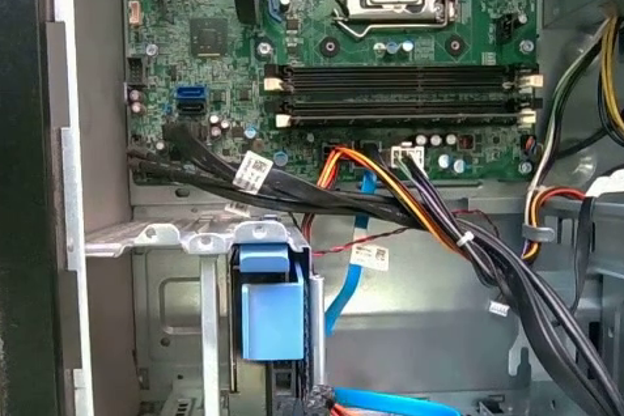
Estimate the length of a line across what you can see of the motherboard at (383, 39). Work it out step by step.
True span ≈ 24.2 cm
Edges: (127, 39), (535, 39)
Apparent span = 535 - 127 = 408 px
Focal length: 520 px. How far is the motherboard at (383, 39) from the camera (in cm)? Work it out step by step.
Distance from the camera = focal length · true span / apparent span = 520 · 24.2 / 408 = 30.8 cm
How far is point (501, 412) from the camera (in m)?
0.330
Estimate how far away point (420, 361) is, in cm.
34.1
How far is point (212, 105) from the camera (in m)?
0.305
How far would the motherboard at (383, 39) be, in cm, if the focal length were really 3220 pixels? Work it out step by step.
Distance from the camera = focal length · true span / apparent span = 3220 · 24.2 / 408 = 191.0 cm
